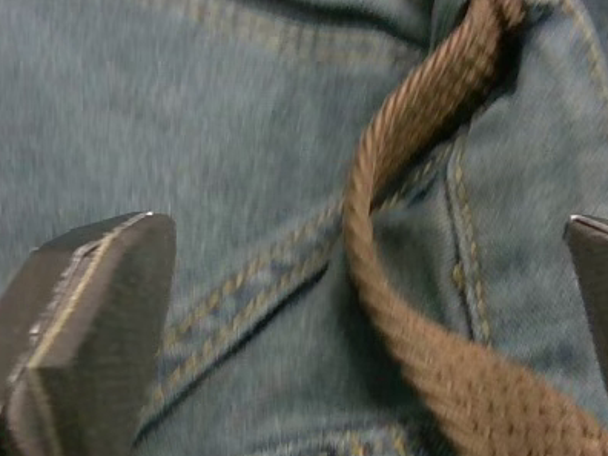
**I'd like to know how much farther point (519, 123) is than point (142, 257) from where the camera is. Answer in a sentence.**
Point (519, 123) sits deeper in the scene than point (142, 257), by 6.5 centimeters.

**Quick one: point (132, 31) or point (321, 422), which is farther out from the camera? Answer in a sentence.**
Between point (132, 31) and point (321, 422), the one that lies farther from the camera is point (132, 31).

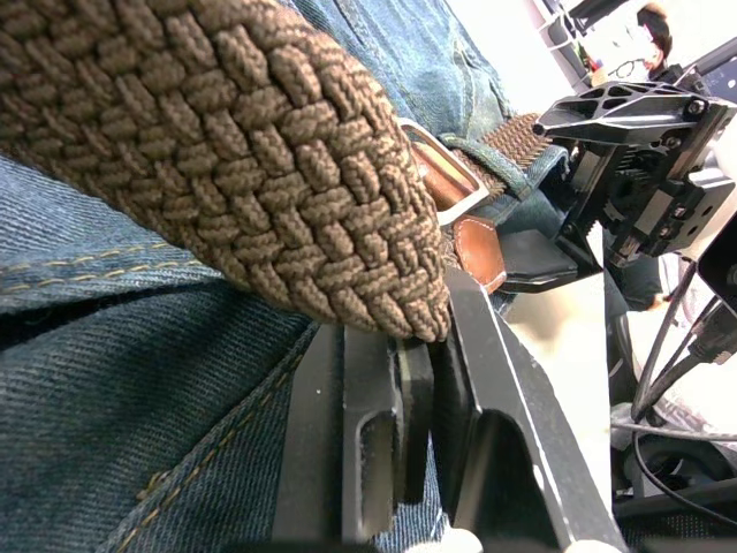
**Quick one: point (358, 256) or point (522, 218), which is farther out from the camera? Answer in a sentence.**
Between point (358, 256) and point (522, 218), the one that lies farther from the camera is point (522, 218).

